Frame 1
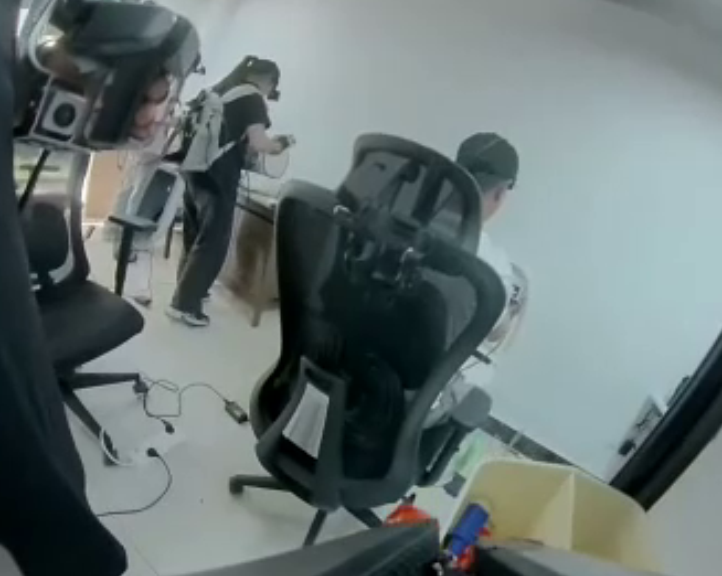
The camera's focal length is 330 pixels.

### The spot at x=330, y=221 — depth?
0.65 m

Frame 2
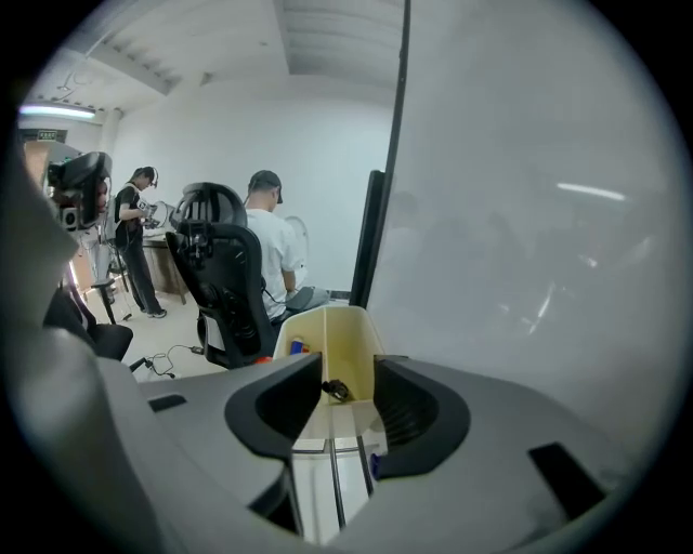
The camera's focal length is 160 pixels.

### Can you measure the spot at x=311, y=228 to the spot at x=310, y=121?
1.24 m

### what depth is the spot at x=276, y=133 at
1.38 m

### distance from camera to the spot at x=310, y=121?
1.40 m

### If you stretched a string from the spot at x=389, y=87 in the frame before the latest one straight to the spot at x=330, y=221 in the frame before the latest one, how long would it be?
1.94 m

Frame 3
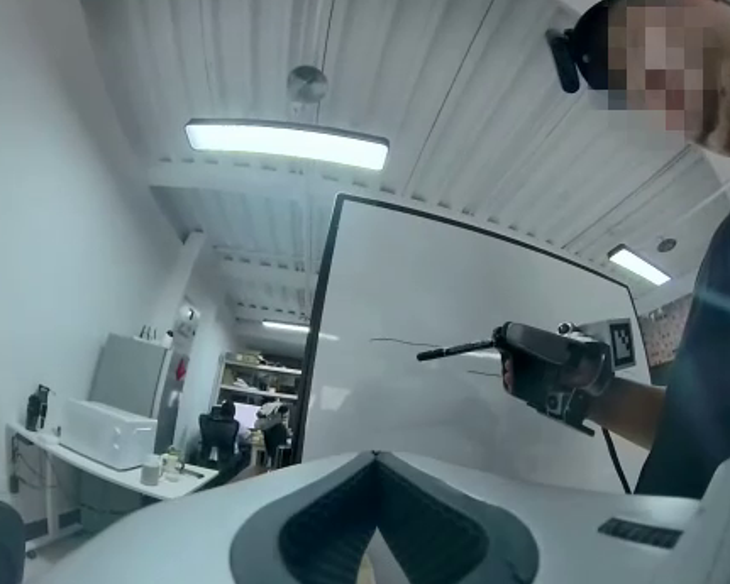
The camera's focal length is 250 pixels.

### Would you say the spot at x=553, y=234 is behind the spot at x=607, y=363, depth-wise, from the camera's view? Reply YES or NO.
YES

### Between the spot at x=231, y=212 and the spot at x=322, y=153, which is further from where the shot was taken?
the spot at x=231, y=212

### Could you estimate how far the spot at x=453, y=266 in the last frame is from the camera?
0.60 m

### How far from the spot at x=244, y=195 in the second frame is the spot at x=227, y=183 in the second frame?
0.26 m

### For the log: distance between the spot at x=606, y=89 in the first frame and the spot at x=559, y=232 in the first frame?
0.88 m

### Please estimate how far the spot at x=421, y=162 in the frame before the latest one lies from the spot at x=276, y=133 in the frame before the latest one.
2.09 m

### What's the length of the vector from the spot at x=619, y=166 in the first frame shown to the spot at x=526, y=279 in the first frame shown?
0.81 m

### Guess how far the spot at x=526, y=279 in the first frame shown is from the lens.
1.68 m

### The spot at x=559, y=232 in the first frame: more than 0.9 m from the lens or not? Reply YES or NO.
YES

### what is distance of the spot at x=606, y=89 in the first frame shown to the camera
1.44 m

